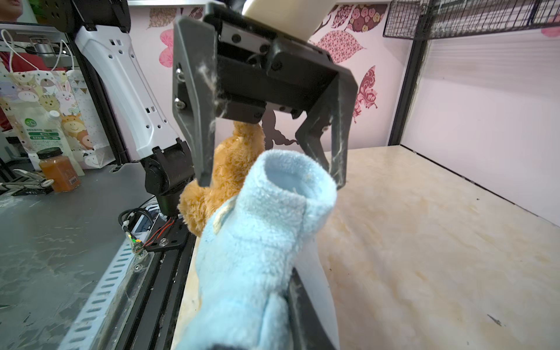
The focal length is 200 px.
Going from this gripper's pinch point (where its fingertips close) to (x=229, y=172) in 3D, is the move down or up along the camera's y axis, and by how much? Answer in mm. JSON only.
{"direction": "up", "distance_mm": 45}

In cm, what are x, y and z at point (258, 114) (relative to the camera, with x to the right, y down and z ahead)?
(-1.2, -4.1, 17.1)

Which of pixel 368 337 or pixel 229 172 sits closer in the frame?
pixel 229 172

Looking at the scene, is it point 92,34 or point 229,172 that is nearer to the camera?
point 229,172

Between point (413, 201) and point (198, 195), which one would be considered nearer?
point (198, 195)

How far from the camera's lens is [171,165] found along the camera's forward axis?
0.35m

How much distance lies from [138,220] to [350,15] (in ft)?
2.62

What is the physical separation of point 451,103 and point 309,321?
800 mm

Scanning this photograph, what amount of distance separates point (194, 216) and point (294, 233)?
0.11m

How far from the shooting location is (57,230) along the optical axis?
40.0 centimetres

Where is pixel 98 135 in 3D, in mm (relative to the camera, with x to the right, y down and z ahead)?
(-536, -86, 608)

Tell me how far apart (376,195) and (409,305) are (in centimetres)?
25.3

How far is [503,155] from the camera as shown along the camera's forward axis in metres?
0.49

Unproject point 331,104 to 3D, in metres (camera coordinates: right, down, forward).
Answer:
(0.046, -0.044, 0.150)

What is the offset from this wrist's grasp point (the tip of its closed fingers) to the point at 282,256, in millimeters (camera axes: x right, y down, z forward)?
(5, -17, -17)

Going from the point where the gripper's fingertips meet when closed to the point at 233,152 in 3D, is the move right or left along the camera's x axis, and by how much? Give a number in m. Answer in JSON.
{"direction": "left", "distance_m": 0.030}

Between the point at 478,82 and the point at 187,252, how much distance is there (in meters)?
0.82

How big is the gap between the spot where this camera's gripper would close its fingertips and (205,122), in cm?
7.8

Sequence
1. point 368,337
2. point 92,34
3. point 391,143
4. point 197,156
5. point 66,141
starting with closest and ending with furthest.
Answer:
point 197,156, point 368,337, point 92,34, point 66,141, point 391,143

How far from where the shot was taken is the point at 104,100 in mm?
587

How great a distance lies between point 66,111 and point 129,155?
0.18 metres

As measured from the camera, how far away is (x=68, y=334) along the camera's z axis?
0.25 metres

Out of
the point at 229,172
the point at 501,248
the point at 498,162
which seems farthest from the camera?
the point at 498,162

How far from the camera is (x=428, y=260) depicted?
32.9cm

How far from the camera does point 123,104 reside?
0.33 meters

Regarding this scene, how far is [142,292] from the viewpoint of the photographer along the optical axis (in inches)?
11.47

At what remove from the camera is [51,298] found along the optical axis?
0.28 meters
